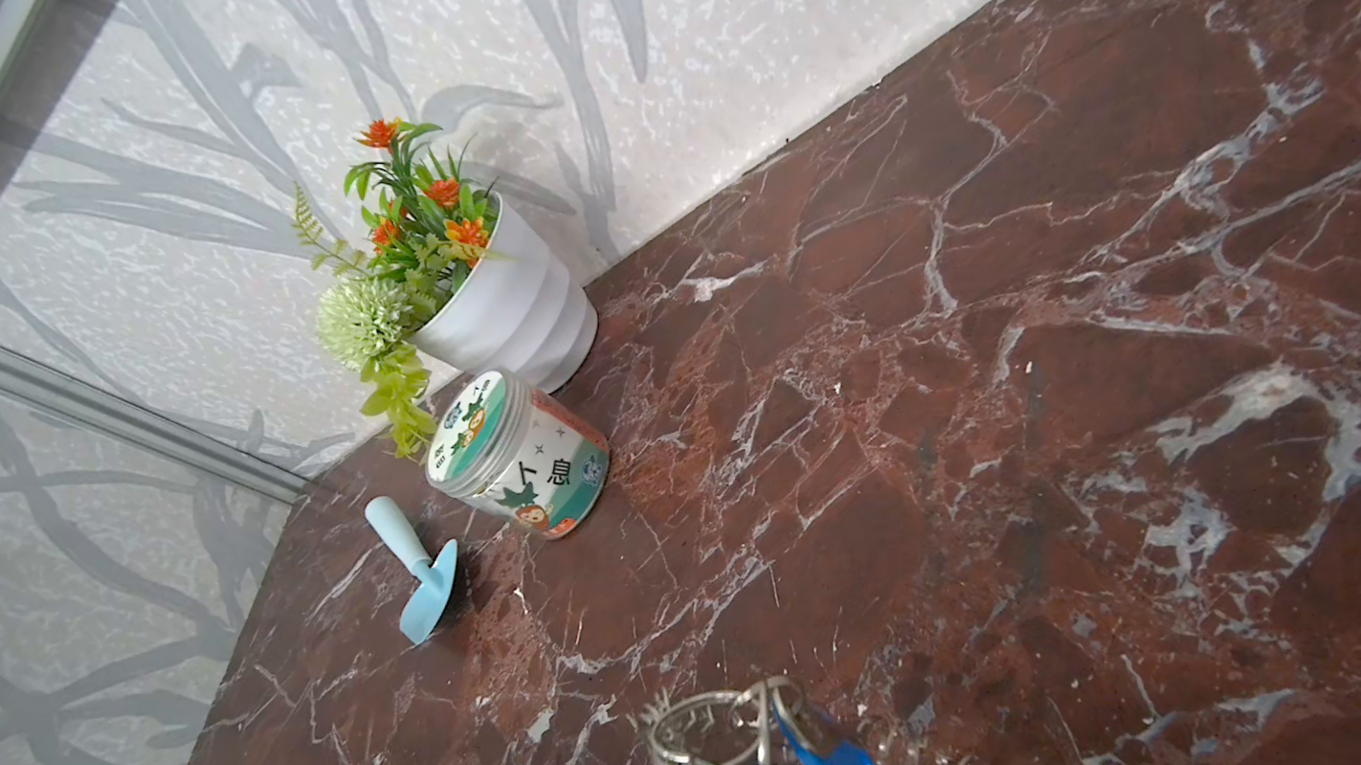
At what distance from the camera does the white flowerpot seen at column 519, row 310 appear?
48.3 centimetres

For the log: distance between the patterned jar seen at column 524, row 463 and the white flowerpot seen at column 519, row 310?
13.3 centimetres

